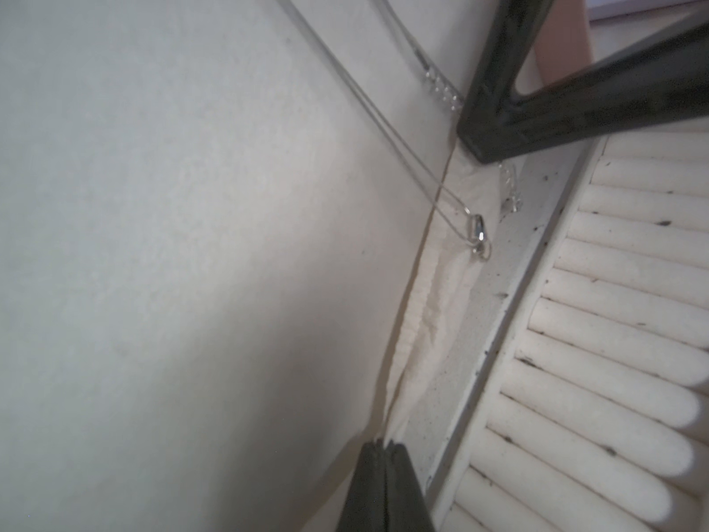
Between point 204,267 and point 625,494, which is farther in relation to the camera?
point 625,494

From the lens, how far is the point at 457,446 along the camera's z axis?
0.159m

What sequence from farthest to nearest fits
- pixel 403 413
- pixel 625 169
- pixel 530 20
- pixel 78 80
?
pixel 625 169 > pixel 403 413 > pixel 530 20 > pixel 78 80

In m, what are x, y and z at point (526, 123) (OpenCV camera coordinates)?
(0.042, -0.032, 0.071)

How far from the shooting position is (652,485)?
0.117 m

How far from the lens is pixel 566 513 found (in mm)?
127

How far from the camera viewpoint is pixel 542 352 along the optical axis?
15.8cm

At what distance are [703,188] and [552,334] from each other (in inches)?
4.32

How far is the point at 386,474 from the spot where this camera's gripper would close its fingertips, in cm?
2.0

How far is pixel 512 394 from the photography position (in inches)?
6.18

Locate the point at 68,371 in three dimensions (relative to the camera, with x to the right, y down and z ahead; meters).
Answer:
(-0.044, 0.015, 0.048)

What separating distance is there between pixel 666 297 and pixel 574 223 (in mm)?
58

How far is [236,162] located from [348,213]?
0.029 m

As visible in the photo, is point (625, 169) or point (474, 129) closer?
point (474, 129)

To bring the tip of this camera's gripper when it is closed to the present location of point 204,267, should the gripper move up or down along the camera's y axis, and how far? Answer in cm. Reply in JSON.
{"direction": "up", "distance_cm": 5.4}

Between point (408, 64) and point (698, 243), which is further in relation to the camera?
point (698, 243)

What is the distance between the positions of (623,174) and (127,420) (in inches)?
9.86

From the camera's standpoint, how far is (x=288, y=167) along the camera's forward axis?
63mm

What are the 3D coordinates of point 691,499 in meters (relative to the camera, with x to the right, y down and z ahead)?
(0.141, 0.091, 0.110)

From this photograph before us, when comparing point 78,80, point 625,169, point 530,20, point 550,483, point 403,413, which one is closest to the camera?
point 78,80

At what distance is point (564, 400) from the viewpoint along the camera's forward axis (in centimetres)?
14.4

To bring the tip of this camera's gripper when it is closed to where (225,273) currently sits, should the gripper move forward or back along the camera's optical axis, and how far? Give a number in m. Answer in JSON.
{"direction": "back", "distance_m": 0.034}

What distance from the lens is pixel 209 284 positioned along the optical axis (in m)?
0.058

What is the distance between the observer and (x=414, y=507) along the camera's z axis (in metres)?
0.062

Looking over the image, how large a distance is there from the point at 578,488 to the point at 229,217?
0.181 metres

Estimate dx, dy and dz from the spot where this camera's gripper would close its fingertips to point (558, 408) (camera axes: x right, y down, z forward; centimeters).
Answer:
(10.0, 1.4, 5.2)

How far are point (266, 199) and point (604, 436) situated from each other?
0.178 m
